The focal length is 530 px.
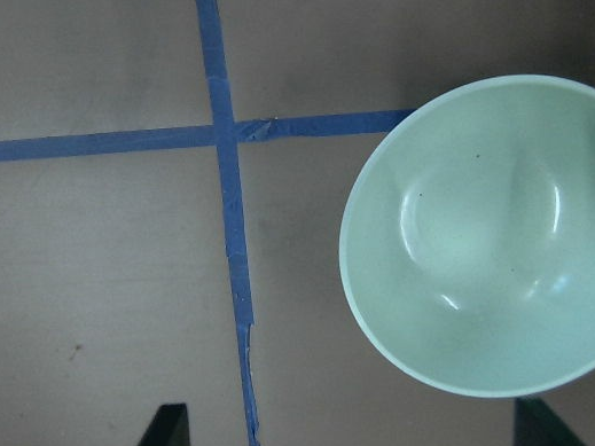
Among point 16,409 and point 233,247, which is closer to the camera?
point 233,247

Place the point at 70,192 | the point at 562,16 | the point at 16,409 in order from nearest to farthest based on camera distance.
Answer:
the point at 562,16, the point at 70,192, the point at 16,409

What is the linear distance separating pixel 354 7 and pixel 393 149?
0.070 metres

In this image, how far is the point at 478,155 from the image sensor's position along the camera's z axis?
0.251 meters

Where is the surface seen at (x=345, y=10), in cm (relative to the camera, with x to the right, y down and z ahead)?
(2.2, -9.6, 24.0)

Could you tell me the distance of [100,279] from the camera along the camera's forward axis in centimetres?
28.2

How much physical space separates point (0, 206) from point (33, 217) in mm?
17

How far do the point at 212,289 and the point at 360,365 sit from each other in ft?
0.297

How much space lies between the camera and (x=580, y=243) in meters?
0.245

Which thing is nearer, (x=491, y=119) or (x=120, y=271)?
(x=491, y=119)

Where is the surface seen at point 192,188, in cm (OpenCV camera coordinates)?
(-5.2, -1.7, 26.6)

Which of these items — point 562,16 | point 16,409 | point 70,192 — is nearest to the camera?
point 562,16

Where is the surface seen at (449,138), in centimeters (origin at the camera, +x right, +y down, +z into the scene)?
(7.1, -4.0, 24.7)

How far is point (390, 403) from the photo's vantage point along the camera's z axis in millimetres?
298

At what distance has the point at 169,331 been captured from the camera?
0.949ft

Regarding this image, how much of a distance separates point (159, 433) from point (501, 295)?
0.191 metres

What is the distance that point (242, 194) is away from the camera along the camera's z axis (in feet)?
0.873

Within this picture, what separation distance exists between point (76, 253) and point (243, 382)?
11.3cm

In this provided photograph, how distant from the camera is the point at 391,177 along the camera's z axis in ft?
0.815

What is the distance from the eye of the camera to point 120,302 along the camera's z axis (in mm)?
285

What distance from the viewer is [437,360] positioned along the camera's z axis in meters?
0.237

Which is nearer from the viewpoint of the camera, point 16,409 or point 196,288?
point 196,288

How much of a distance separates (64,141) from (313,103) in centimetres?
12.3
